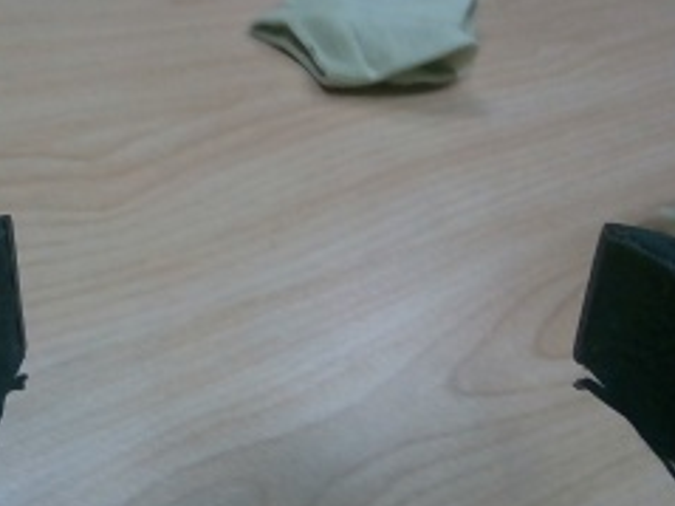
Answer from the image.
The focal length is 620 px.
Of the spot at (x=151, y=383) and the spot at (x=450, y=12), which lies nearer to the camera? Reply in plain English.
The spot at (x=151, y=383) is nearer.

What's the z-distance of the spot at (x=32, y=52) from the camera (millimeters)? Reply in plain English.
That's 232 millimetres.

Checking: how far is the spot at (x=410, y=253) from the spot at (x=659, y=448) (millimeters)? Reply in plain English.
approx 106 millimetres

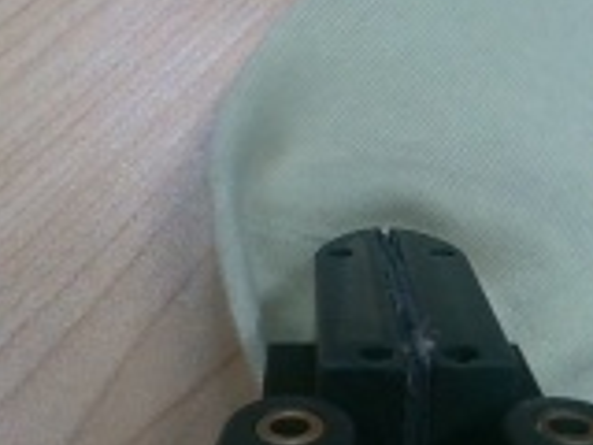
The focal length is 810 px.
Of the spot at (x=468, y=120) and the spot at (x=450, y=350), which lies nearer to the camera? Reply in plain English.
The spot at (x=450, y=350) is nearer.

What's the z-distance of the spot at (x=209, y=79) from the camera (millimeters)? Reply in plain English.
That's 132 millimetres.

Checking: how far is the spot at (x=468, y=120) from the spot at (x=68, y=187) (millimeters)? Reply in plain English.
approx 59 millimetres

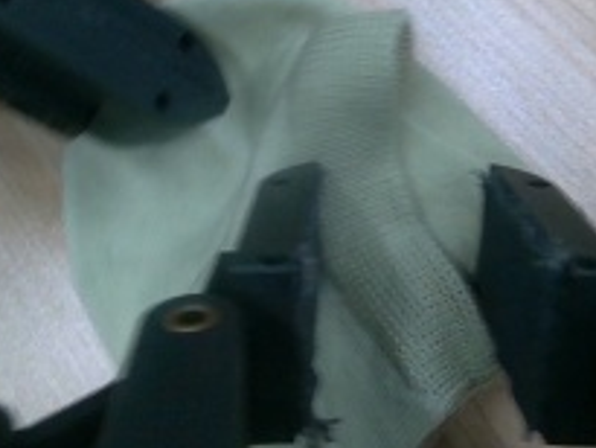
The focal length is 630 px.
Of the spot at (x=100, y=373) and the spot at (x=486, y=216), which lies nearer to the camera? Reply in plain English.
The spot at (x=486, y=216) is nearer.

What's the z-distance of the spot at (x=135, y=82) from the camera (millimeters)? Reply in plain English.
That's 107 millimetres.

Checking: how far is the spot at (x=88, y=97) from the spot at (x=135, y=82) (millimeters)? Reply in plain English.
approx 9 millimetres

